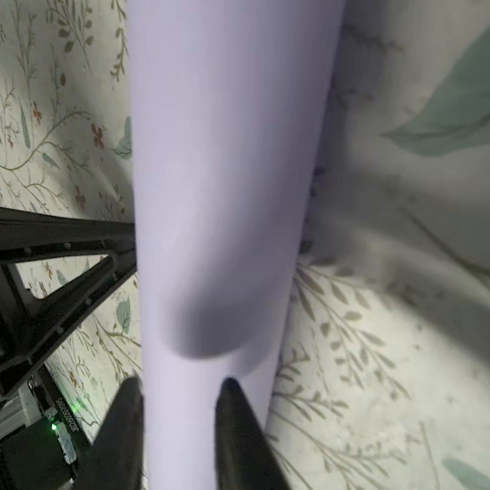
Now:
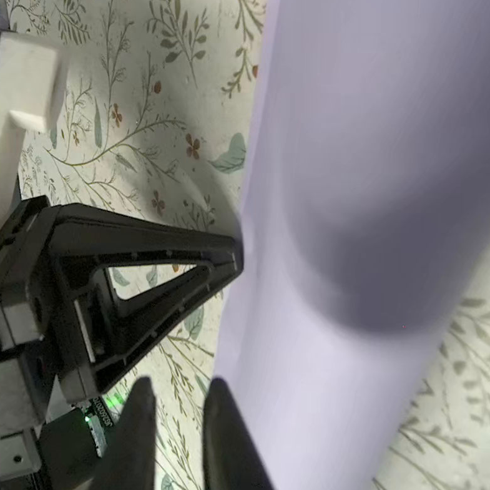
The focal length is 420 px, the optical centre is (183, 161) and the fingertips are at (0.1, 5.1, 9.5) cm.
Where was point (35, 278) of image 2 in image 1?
out of view
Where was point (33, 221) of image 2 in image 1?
out of view
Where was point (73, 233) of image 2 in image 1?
out of view
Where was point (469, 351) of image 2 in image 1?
[330, 312]
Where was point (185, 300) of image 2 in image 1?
[91, 292]
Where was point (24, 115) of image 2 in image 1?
out of view
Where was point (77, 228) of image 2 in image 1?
out of view
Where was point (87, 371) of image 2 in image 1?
out of view
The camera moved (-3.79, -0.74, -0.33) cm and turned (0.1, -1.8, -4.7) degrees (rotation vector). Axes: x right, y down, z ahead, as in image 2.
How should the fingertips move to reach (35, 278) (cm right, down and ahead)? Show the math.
In image 1: out of view, so can't triangulate
Estimated depth ≈ 13.7 cm
Right of the camera ≈ -4.8 cm
Down from the camera ≈ 3.6 cm
Offset = (right, down, depth) − fingertips = (-4.8, 3.6, 13.7) − (0.1, 5.1, 9.5) = (-4.9, -1.5, 4.2) cm
Between the fingers? no
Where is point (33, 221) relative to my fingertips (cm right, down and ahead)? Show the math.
In image 1: out of view, so can't triangulate
Estimated depth ≈ 18.5 cm
Right of the camera = (x − centre x) × depth / focal length = (33 − 183) × 18.5 / 420 = -6.6 cm
Down from the camera = (y − centre y) × depth / focal length = (221 − 161) × 18.5 / 420 = 2.6 cm
Offset = (right, down, depth) − fingertips = (-6.6, 2.6, 18.5) − (0.1, 5.1, 9.5) = (-6.7, -2.5, 9.0) cm
Between the fingers? no
